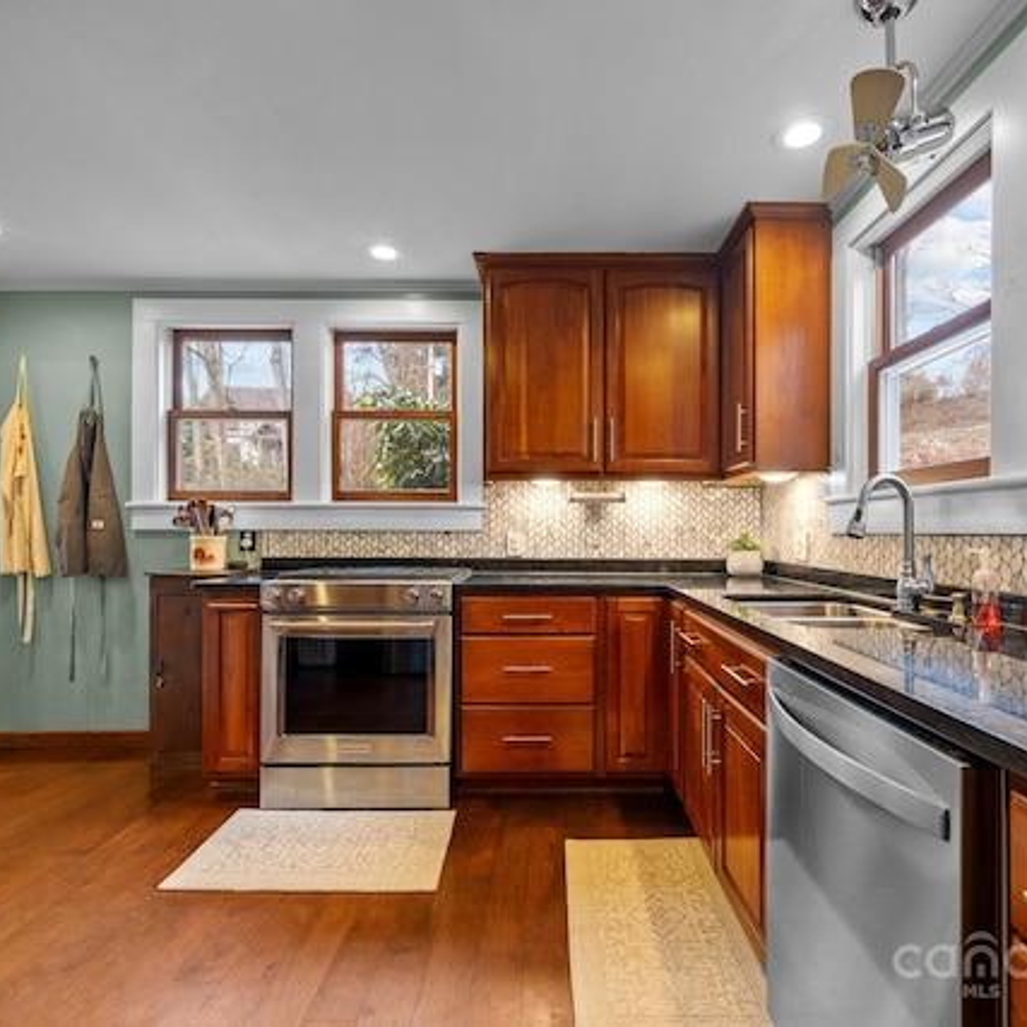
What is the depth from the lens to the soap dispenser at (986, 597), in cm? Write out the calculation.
Edge pixels: (982, 547), (988, 648)
True size parallel to the image plane ~ 23.7 cm
Apparent size = sqrt((988 - 982)**2 + (648 - 547)**2) = 101 px
Focal length ~ 700 px
Distance = focal length * true size / apparent size = 700 * 23.7 / 101 = 164.3 cm
